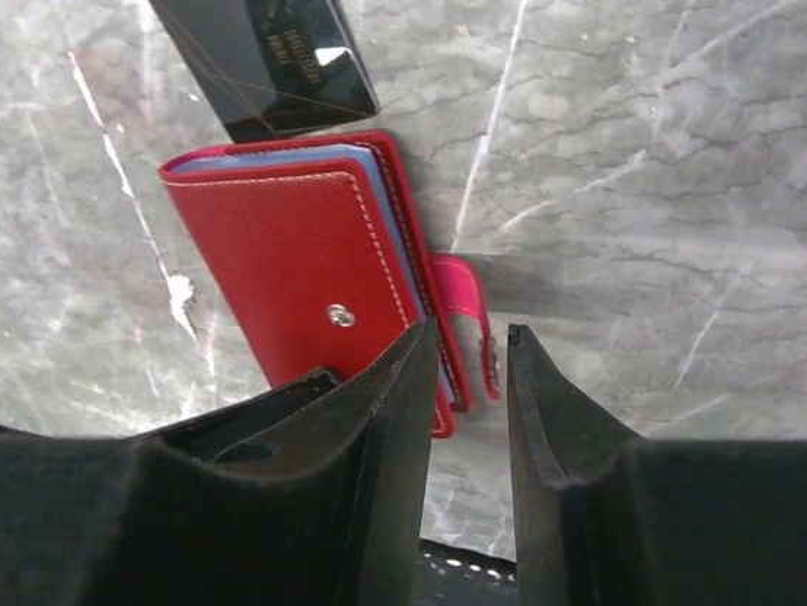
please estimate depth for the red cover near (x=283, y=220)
about 17.6cm
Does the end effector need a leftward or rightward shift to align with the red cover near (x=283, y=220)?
left
